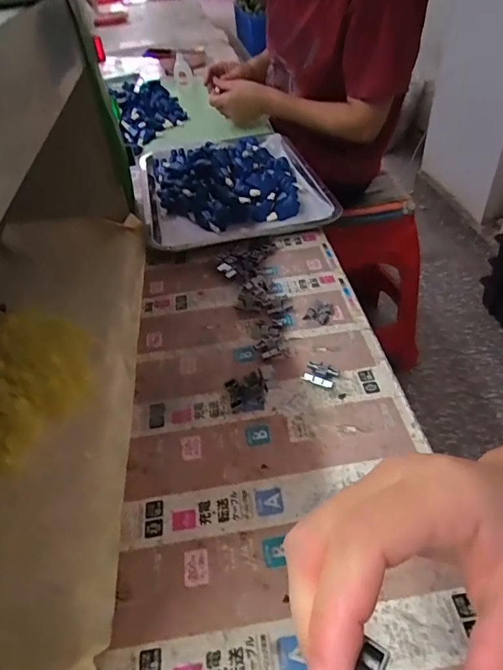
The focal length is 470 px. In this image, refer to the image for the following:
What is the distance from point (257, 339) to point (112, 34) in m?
2.18

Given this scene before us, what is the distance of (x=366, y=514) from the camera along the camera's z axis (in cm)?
14.3

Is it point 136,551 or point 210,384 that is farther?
point 210,384

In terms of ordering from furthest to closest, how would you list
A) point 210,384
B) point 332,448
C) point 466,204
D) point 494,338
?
point 466,204
point 494,338
point 210,384
point 332,448

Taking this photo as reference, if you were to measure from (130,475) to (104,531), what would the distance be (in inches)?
1.92

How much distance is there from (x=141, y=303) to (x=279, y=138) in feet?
1.39

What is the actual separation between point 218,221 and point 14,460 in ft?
1.25

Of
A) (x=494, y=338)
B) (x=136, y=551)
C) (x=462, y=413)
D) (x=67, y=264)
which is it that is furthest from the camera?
(x=494, y=338)

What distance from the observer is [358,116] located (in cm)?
76.8

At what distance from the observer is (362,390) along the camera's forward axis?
1.336 ft

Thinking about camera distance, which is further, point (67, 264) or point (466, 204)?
point (466, 204)

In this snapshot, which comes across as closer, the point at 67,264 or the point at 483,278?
the point at 67,264

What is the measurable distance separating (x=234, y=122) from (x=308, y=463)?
727mm

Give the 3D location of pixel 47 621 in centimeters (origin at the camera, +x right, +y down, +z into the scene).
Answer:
(-12.2, 17.1, 27.8)

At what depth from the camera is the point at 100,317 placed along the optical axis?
50.3cm

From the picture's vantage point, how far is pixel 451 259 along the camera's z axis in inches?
57.31

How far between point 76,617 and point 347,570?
0.22m

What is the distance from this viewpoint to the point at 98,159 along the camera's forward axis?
0.61 m

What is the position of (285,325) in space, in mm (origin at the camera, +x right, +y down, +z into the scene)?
(35, -10, 477)

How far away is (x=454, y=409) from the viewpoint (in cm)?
117.9

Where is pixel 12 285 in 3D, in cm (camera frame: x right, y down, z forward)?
(-31.6, -6.5, 61.4)

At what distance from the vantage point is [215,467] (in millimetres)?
363

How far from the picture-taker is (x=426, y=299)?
4.640 feet
